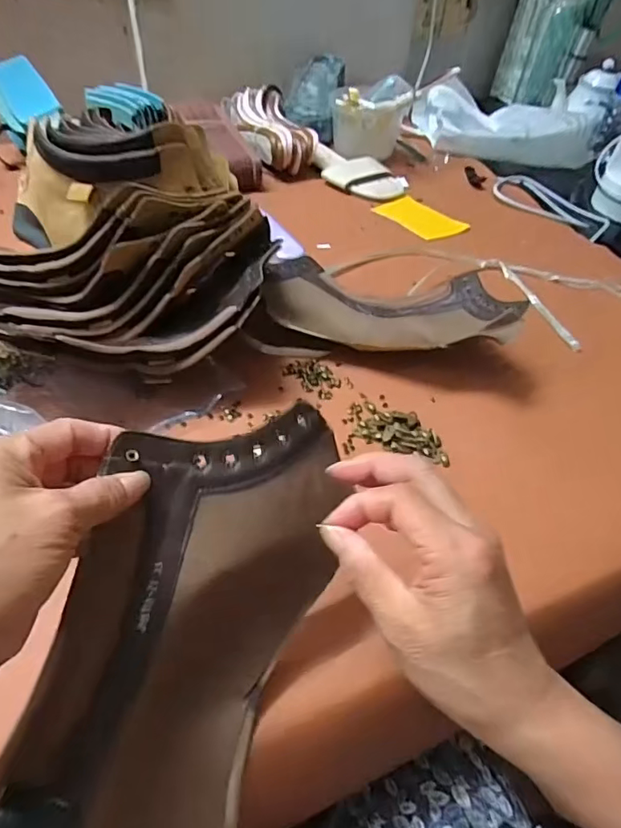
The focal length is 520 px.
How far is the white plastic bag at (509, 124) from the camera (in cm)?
101.3
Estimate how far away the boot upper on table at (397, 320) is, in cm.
54.9
